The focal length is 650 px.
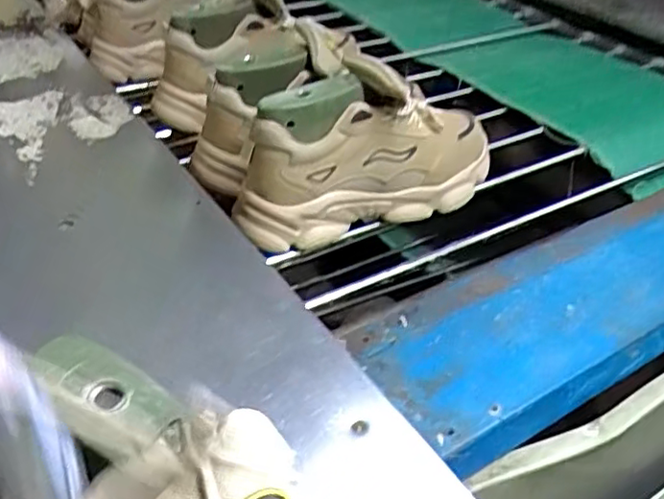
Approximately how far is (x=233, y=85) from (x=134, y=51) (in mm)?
341

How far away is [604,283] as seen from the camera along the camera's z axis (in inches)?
21.60

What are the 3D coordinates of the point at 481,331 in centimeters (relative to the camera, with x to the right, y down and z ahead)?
(11.5, 6.3, 50.1)

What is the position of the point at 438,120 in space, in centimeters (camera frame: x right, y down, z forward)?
(11.1, -13.5, 67.5)

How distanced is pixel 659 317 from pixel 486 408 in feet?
0.588

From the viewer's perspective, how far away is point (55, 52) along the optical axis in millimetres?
961

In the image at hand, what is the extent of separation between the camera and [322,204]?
2.009 ft

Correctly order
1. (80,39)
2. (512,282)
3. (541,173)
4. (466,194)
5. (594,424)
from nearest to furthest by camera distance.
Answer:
(594,424), (512,282), (466,194), (541,173), (80,39)

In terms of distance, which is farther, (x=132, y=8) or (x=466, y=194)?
(x=132, y=8)

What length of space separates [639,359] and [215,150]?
469 millimetres

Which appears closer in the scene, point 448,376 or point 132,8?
point 448,376

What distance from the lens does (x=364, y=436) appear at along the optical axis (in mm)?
416

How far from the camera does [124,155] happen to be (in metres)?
0.720

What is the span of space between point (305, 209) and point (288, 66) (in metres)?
0.151

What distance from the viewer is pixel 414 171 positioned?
645 mm

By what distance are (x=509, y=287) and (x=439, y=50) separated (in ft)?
1.969

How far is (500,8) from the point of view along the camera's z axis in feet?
3.677

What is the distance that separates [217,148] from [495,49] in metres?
0.532

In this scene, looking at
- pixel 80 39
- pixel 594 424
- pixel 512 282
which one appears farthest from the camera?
pixel 80 39

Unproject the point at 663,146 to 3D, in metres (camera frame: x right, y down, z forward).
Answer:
(0.422, -0.131, 0.823)

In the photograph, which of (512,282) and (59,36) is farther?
(59,36)

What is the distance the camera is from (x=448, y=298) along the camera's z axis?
1.769ft

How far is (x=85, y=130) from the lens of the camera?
76.5 centimetres
